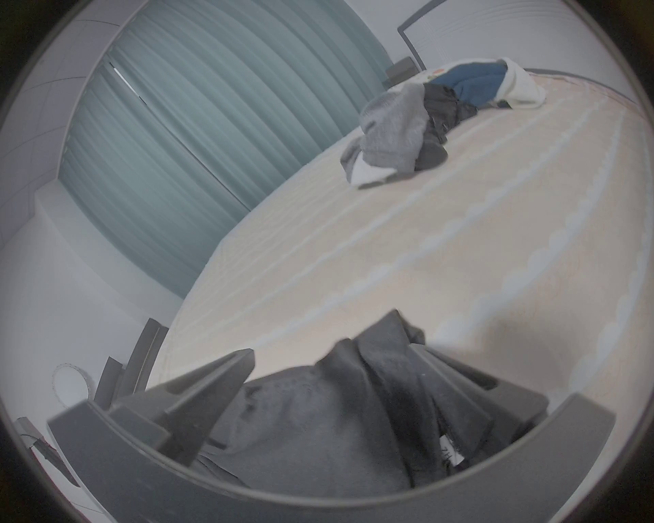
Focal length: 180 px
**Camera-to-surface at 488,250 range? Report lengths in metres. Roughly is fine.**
0.11 meters.

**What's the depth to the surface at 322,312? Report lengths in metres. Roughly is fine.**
0.18 meters.

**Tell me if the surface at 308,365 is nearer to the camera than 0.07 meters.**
No.

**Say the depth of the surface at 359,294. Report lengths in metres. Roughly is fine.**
0.17 meters.

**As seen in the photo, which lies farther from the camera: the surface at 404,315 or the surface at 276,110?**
The surface at 276,110.

